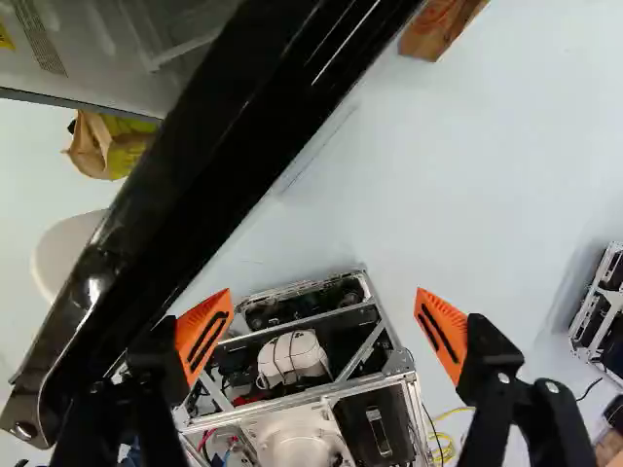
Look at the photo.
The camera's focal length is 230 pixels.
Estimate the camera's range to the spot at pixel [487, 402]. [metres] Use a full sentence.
From the viewpoint of this photo, the spot at pixel [487, 402] is 0.09 metres away.

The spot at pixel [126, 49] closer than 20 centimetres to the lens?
No

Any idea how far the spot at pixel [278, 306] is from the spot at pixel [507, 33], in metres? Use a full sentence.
The segment joining the spot at pixel [278, 306] and the spot at pixel [507, 33] has a length of 1.23 metres.

